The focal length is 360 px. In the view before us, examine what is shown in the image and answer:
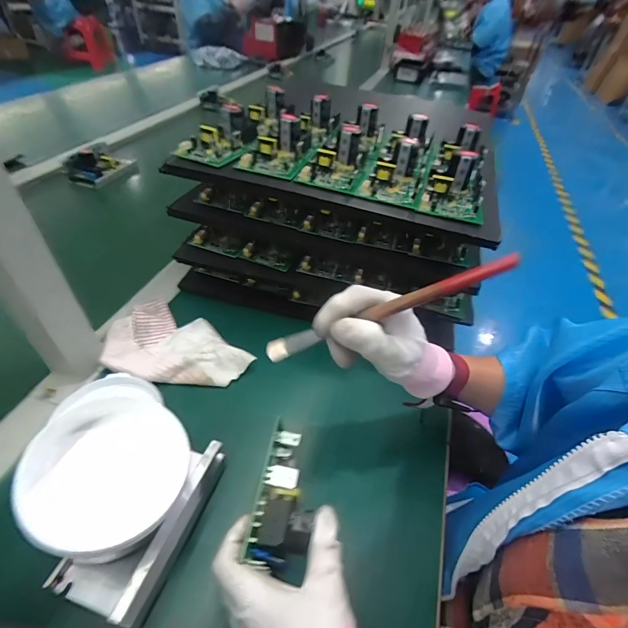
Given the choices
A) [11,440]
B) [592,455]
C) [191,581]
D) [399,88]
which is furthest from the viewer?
[399,88]

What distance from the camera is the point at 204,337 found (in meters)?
0.46

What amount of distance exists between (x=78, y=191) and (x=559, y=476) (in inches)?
35.37

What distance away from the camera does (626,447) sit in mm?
184

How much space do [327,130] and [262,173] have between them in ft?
0.54

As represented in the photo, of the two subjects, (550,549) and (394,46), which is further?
(394,46)

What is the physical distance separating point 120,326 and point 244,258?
17.8cm

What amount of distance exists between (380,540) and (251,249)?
1.249ft

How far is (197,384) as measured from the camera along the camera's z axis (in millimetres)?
419

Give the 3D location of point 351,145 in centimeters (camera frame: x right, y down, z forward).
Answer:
(4.5, -20.4, 42.7)

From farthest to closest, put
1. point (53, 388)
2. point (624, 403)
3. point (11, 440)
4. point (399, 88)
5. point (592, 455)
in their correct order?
1. point (399, 88)
2. point (53, 388)
3. point (11, 440)
4. point (624, 403)
5. point (592, 455)

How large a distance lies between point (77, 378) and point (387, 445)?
0.35 m

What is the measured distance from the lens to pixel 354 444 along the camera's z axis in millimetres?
380

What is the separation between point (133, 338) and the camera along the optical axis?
0.45m

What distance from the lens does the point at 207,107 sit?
1.11m

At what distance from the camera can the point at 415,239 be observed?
1.447ft

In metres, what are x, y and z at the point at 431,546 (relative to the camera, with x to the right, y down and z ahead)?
(0.108, 0.213, 0.327)

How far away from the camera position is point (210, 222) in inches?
18.10

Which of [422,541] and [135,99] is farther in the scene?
[135,99]

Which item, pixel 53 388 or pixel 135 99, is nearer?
pixel 53 388

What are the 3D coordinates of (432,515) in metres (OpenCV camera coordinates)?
(0.114, 0.193, 0.342)

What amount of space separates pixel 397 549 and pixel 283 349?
0.22 metres

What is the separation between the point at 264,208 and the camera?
0.47 m
